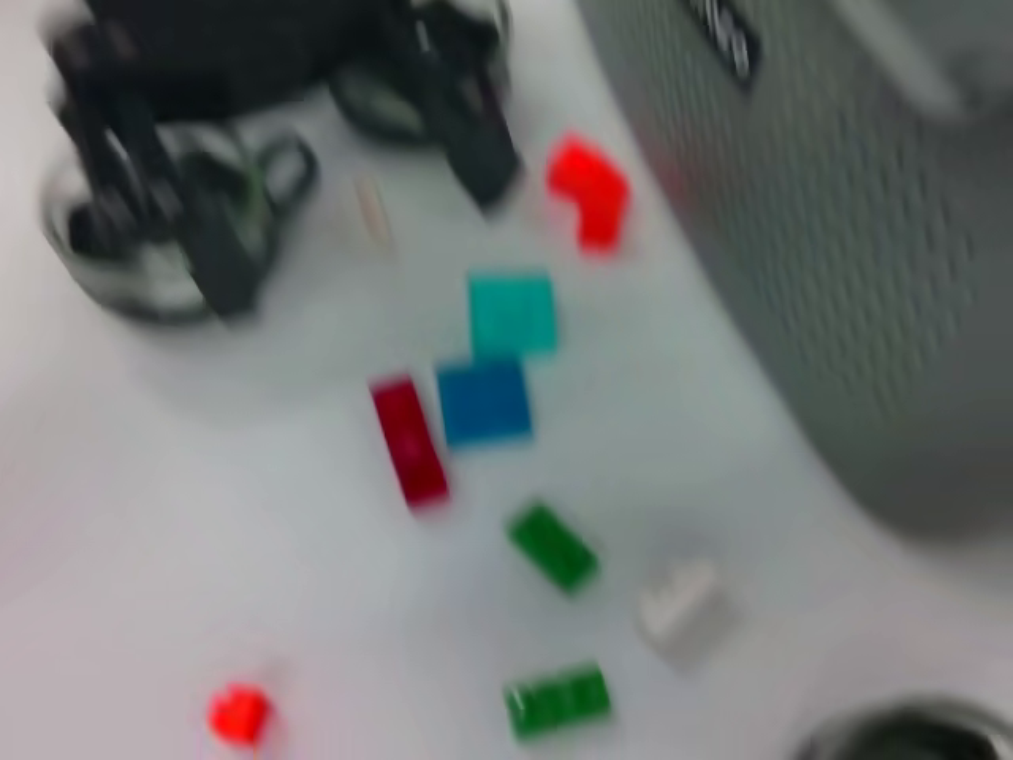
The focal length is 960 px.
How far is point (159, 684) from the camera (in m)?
0.308
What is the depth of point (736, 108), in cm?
30.9
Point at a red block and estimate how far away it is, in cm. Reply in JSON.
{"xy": [399, 410], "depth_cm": 34.3}
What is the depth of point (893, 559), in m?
0.337
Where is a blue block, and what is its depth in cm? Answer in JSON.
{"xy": [483, 396], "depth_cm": 35.0}
